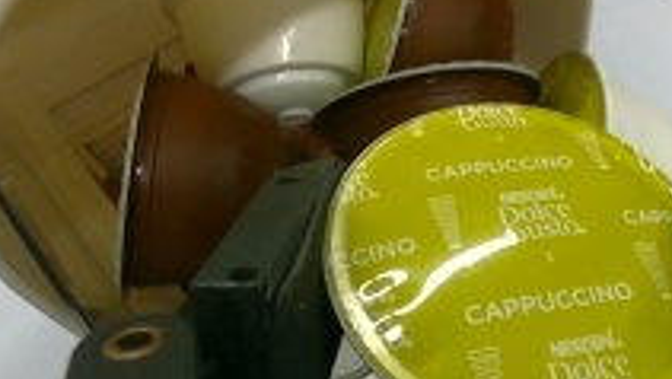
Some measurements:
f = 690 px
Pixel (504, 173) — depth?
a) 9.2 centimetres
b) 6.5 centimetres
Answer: a
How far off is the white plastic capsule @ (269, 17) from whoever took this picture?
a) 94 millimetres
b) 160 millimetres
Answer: b
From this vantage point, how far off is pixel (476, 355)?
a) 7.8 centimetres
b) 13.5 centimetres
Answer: a
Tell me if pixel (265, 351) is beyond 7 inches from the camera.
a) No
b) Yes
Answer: a
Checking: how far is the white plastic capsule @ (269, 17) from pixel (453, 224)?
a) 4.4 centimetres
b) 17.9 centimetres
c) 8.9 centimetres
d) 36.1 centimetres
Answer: c
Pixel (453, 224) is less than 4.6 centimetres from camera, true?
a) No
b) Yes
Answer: a
